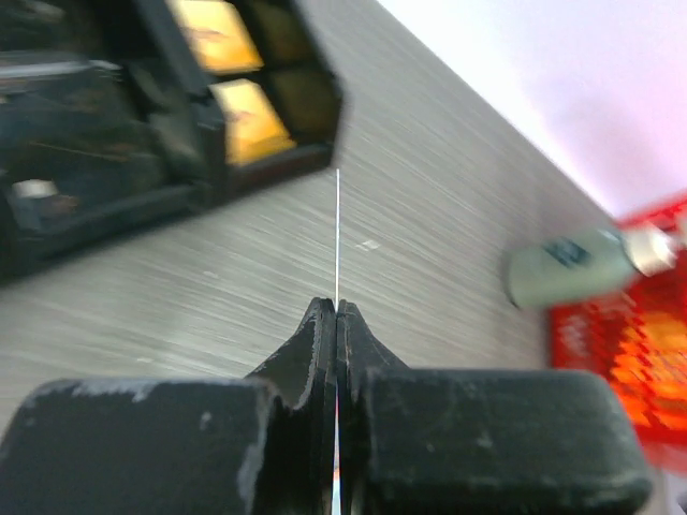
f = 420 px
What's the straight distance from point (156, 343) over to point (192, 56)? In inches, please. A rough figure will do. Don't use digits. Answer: seven inches
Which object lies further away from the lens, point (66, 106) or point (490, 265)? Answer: point (490, 265)
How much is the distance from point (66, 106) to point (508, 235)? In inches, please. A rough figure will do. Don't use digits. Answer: twenty inches
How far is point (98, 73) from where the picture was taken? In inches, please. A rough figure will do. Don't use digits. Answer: ten inches
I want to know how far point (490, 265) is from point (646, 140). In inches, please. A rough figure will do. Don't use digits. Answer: sixteen inches
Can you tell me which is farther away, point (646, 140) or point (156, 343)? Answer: point (646, 140)
